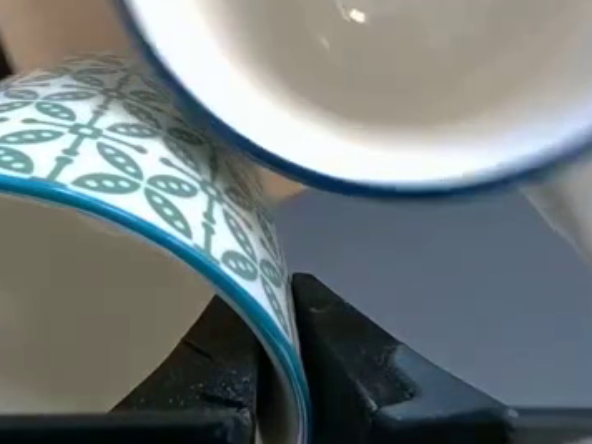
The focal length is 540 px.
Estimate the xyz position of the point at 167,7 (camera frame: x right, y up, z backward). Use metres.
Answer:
(-0.019, 0.031, -0.076)

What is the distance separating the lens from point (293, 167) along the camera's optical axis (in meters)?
0.073

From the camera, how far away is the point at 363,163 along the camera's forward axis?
7.4 centimetres

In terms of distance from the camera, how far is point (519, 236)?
22.5 centimetres

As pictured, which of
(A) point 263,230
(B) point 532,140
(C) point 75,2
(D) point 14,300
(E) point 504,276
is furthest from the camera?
(E) point 504,276

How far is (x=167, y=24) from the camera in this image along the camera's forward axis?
0.075 metres

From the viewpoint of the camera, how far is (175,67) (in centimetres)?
7.3

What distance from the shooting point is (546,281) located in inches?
8.96

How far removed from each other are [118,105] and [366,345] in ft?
0.208

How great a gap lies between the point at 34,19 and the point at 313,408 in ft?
0.565

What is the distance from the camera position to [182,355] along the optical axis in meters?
0.071

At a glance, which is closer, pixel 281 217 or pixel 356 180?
pixel 356 180

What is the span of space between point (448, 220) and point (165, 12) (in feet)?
0.571

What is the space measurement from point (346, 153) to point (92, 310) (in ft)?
0.291

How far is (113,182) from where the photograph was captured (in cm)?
7.6

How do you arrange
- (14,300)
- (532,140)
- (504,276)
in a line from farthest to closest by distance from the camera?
(504,276), (14,300), (532,140)

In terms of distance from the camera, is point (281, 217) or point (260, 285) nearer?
point (260, 285)

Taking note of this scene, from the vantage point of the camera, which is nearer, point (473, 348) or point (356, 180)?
point (356, 180)

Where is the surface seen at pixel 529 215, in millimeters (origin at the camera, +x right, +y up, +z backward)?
(90, 3, -221)

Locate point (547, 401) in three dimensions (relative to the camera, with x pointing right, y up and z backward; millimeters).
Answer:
(105, -75, -240)

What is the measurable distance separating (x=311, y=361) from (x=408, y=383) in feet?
0.064

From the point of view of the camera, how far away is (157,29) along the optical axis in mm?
73

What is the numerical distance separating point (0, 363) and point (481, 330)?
0.612 feet
